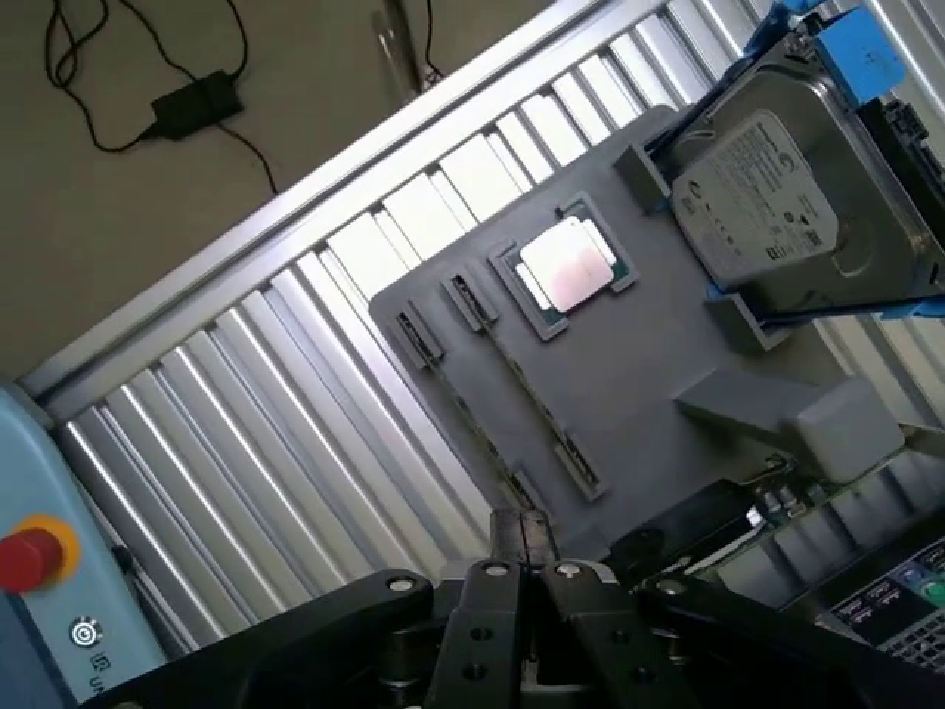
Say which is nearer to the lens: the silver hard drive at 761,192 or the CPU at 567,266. The silver hard drive.
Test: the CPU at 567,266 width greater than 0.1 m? No.
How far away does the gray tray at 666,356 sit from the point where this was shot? 0.329 m.
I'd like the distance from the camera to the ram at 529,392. 0.328 m.
